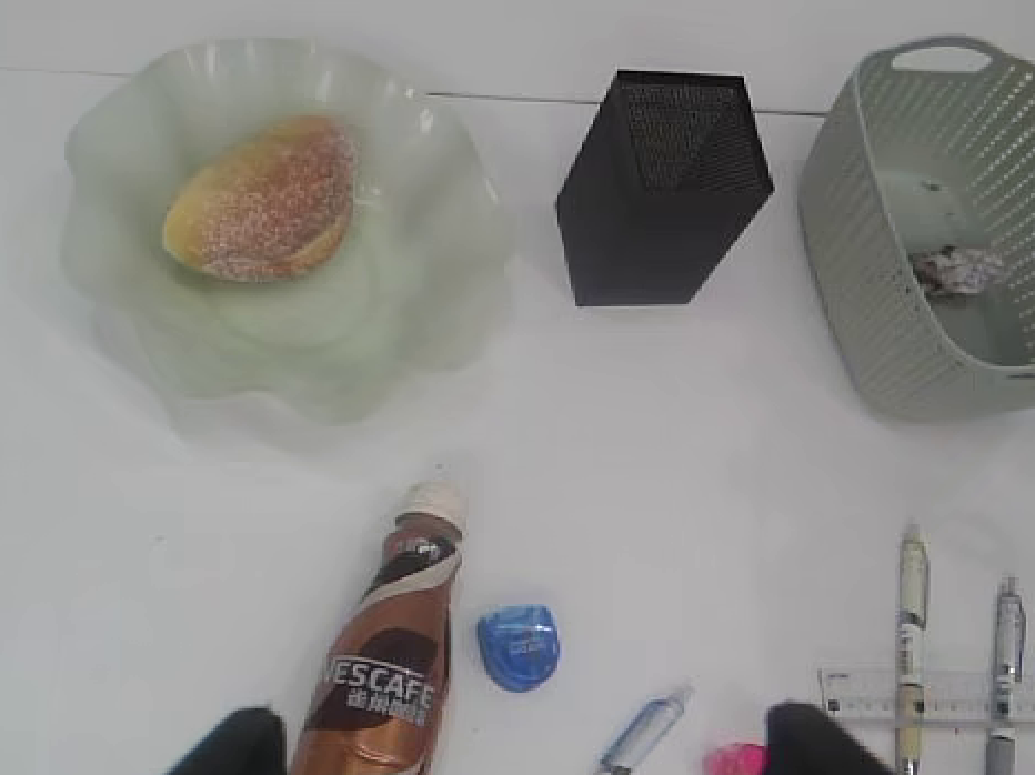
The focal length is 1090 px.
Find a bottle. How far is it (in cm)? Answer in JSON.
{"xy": [378, 705], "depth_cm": 45.5}
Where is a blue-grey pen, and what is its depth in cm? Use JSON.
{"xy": [660, 716], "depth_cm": 53.5}
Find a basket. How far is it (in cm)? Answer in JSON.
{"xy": [927, 160], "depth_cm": 71.1}
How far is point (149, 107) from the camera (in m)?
0.54
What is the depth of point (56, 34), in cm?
60.2
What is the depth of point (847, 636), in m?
0.58
